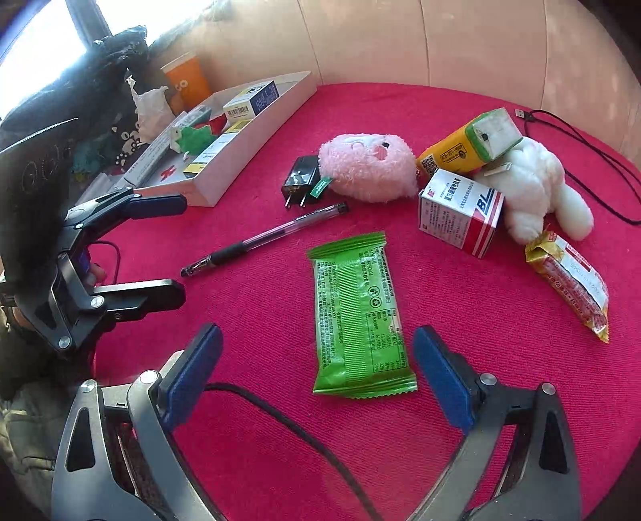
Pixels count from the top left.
When rendering a z-buffer whose values increase with distance from the camera, which has the larger value, the orange cup or the green snack packet at column 361, row 353? the orange cup
Put a dot at the midpoint of the orange cup and the pink plush: is the pink plush to the dot's left or right? right
Which side of the orange cup needs a block so the pink plush can't slide sideways into it, left or right, from the camera's view? right
Moving straight from the camera at a steady speed, which of the orange cup or the green snack packet at column 361, row 353 would be reached sooner? the green snack packet
